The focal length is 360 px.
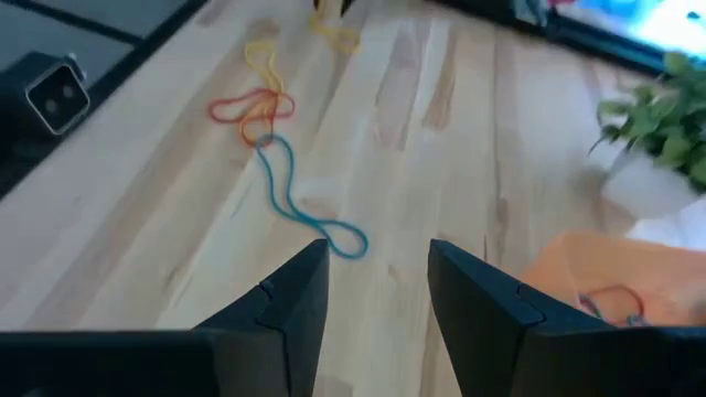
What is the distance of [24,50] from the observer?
1.089ft

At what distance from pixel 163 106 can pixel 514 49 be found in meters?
0.477

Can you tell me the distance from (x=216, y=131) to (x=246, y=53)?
4.75 inches

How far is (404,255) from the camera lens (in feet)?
0.967

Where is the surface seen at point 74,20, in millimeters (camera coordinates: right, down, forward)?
(-286, -182, 368)

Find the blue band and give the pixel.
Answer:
[312,221]

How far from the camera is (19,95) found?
242 millimetres

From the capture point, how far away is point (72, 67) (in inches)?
10.66

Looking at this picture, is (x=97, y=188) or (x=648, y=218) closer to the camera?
(x=97, y=188)

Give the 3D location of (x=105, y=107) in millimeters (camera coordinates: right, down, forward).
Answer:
(-216, -78, 313)

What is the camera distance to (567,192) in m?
0.377

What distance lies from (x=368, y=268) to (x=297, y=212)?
0.074 m

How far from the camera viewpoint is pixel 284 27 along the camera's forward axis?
1.424 ft

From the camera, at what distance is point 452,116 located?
0.407 meters

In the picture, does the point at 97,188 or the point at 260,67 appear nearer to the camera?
the point at 97,188

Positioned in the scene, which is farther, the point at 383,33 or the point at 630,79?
the point at 630,79

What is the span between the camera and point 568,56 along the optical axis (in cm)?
54.7

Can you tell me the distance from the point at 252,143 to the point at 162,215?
0.322ft
